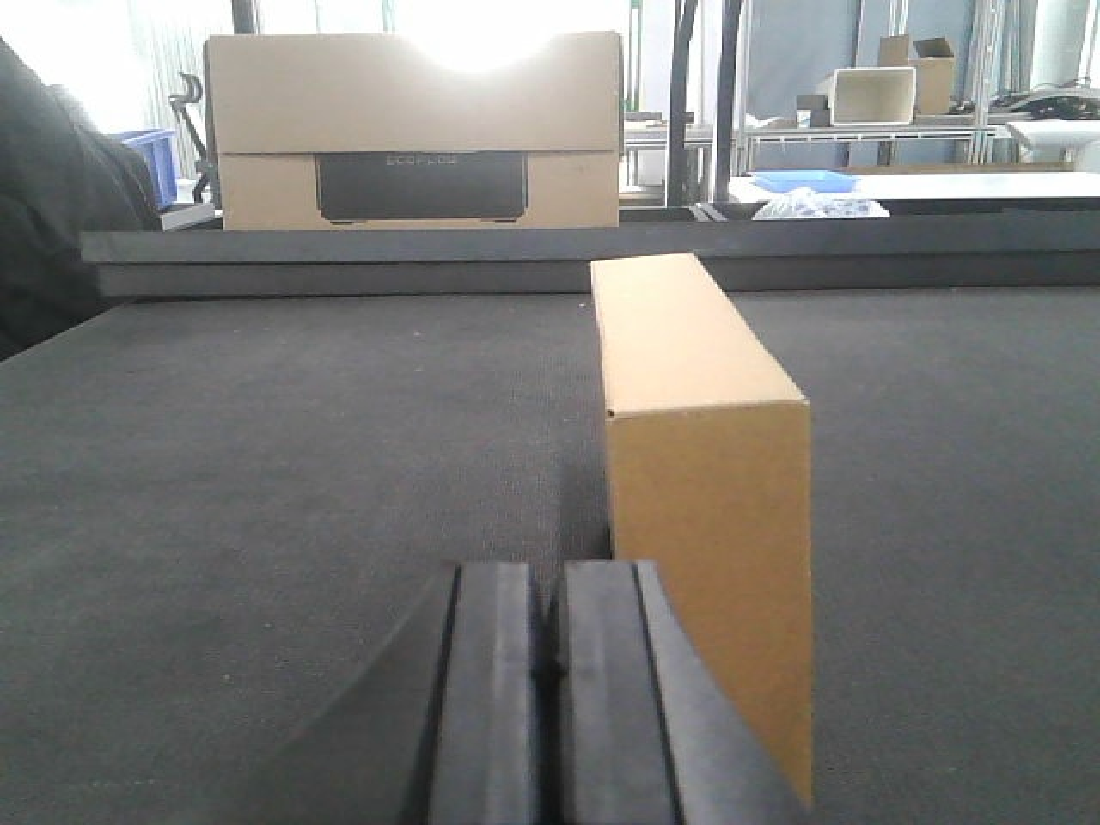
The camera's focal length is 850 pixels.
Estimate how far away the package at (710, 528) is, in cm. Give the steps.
Physical size ≈ 5.4 cm
Edge pixels: (613, 536), (808, 521)
Size in the image = √((808 - 613)² + (536 - 521)²) = 196 px
Distance = focal length · physical size / size in the image = 850 · 5.4 / 196 = 23.4 cm
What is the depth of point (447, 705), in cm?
8.7
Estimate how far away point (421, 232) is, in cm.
99.2
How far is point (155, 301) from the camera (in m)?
1.048
